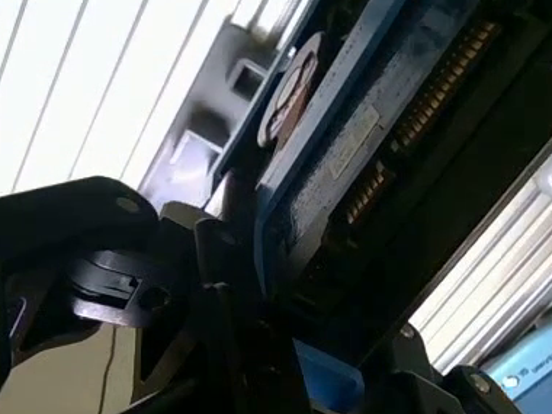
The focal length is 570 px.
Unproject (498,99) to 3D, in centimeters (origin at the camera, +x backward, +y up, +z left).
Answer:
(-8.8, 1.6, -3.4)

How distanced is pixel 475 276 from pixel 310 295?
1.657ft

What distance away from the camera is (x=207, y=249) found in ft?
0.351

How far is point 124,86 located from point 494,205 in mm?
426

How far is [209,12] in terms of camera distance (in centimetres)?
45.6

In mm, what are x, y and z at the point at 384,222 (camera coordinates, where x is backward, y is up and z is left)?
(-97, -3, -18)

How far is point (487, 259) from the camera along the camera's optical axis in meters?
0.559

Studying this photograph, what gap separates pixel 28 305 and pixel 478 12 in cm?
8.1

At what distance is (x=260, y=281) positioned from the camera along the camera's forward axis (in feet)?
0.361

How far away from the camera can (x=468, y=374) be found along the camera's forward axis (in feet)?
0.378

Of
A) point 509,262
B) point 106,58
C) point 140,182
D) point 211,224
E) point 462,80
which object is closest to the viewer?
point 462,80

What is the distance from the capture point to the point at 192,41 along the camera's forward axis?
46.4 cm

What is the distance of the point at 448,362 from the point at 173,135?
378 mm

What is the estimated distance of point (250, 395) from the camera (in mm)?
74

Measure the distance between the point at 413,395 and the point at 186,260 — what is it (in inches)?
1.86

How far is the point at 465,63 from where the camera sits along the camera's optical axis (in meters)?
0.089

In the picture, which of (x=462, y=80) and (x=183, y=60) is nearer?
(x=462, y=80)

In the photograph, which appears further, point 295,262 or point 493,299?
point 493,299

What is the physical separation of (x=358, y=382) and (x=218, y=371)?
3.5 centimetres

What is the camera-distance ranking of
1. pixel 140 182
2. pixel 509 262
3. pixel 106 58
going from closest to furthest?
pixel 106 58 → pixel 140 182 → pixel 509 262

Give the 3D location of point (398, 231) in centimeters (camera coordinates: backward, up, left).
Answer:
(-9.8, -0.4, -2.1)

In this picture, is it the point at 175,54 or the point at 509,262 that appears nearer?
the point at 175,54

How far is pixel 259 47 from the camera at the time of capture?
46.5 centimetres
